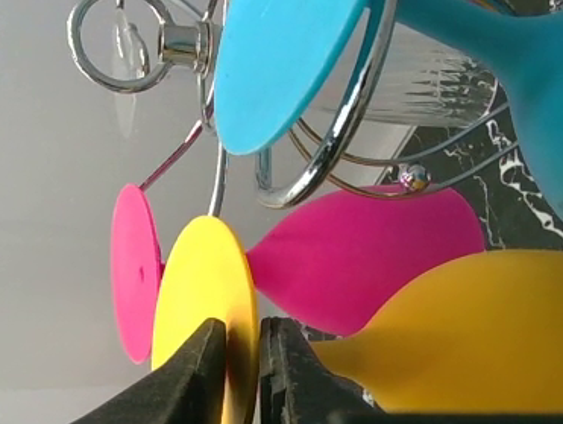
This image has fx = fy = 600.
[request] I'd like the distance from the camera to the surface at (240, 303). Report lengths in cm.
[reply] Seen from the camera, the surface at (240, 303) lies at a depth of 13.7 cm.
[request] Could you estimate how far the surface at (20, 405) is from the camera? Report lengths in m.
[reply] In this image, the depth of the surface at (20, 405) is roughly 0.966 m.
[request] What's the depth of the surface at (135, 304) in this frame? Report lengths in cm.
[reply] The camera is separated from the surface at (135, 304) by 25.7 cm.
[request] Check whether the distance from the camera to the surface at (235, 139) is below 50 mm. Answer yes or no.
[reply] No.
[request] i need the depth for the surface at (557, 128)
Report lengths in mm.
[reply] In this image, the depth of the surface at (557, 128) is roughly 131 mm.
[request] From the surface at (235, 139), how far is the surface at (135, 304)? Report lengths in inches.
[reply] The actual distance between the surface at (235, 139) and the surface at (135, 304) is close to 6.4 in.
